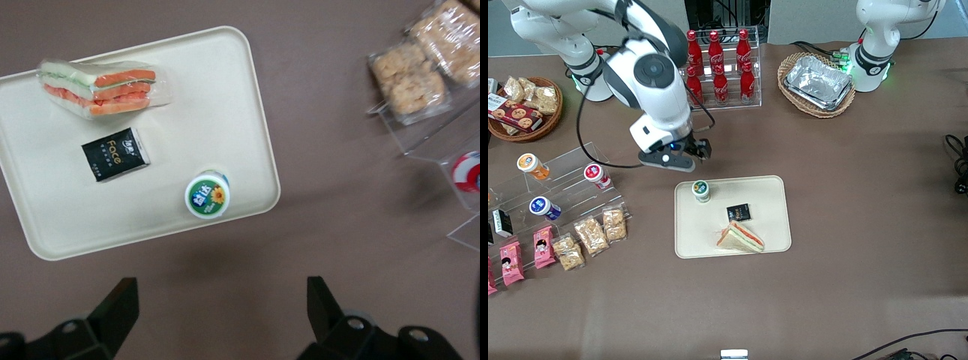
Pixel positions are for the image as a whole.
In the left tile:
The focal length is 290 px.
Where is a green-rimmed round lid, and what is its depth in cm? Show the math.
Location: (207, 195)
Opposite edges: (206, 172), (206, 219)
Apparent size = 219 - 172 = 47 px
Real size ≈ 5.6 cm
Distance = focal length × real size / apparent size = 290 × 5.6 / 47 = 34.6 cm
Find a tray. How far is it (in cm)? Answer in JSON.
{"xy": [210, 97], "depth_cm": 41.2}
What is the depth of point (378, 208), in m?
0.444
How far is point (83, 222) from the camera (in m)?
0.430
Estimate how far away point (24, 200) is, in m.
0.422
